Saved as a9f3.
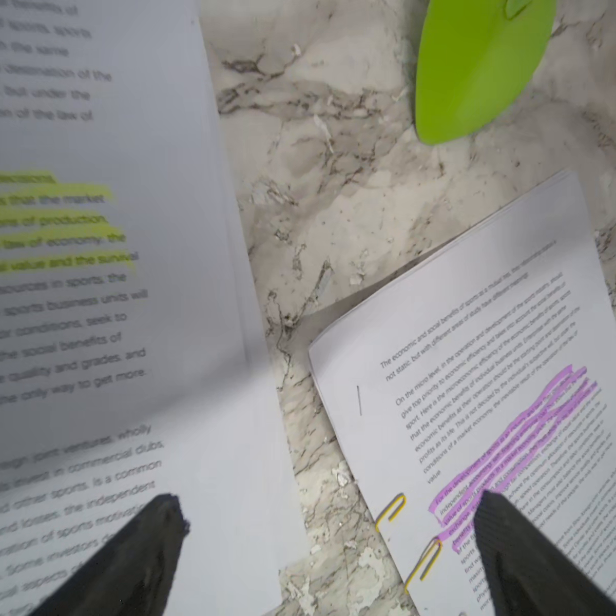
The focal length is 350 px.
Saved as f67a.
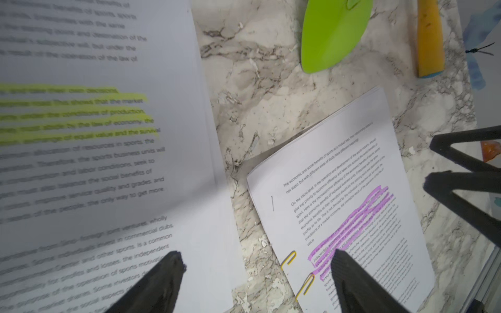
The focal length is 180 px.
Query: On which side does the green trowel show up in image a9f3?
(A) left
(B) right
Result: (B)
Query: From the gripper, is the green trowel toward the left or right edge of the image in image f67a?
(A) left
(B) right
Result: (B)
